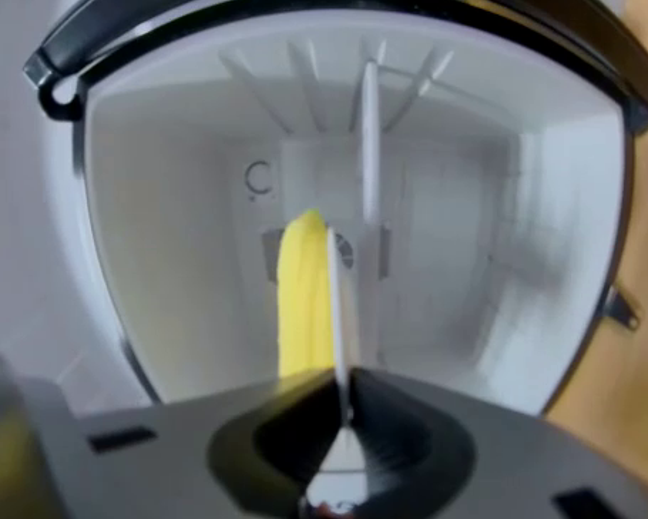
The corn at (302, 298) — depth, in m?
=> Around 0.130 metres.
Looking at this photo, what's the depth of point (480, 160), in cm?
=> 25.6 centimetres, roughly.
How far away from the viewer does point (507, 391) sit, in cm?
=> Close to 19.8 centimetres.
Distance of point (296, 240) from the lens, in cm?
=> Roughly 13.3 centimetres.
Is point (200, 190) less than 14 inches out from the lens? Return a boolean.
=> true
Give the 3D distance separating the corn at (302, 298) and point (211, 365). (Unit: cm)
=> I'd say 18.5 centimetres.
